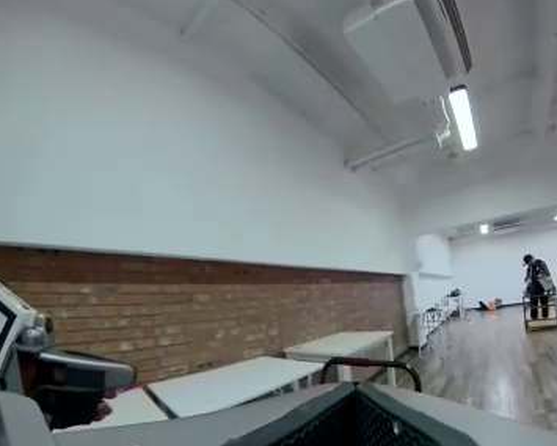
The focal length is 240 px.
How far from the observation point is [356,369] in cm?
220.1

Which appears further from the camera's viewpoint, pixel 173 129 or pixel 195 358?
pixel 173 129

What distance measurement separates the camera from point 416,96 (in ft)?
5.724

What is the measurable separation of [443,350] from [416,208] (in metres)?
2.572

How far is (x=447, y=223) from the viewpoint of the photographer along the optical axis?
321.9 cm

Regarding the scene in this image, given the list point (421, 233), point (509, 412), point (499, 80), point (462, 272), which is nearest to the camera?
point (509, 412)

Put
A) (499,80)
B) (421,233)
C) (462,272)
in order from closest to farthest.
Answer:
(499,80) < (421,233) < (462,272)

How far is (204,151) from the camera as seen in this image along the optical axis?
1633 mm

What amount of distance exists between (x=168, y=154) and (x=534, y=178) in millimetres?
4448

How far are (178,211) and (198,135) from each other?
549 mm

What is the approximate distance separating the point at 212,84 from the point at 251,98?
37.6 centimetres

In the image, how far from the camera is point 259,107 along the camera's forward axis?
210.0 cm

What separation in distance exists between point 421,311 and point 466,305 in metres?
2.622

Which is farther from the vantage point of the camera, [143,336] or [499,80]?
[499,80]

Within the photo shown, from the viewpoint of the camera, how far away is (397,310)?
324.3cm

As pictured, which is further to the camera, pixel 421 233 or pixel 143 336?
pixel 421 233

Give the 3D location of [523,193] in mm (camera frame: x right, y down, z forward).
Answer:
(3532, -651, 2343)

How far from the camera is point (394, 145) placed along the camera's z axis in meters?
2.523

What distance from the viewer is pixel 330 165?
104.73 inches

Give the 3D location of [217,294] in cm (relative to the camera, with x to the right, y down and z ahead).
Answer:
(-41.4, 45.0, 153.9)

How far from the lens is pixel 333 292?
230.5 cm

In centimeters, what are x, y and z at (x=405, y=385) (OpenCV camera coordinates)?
(132.1, 179.7, 194.0)

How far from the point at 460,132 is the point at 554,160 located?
6.554ft
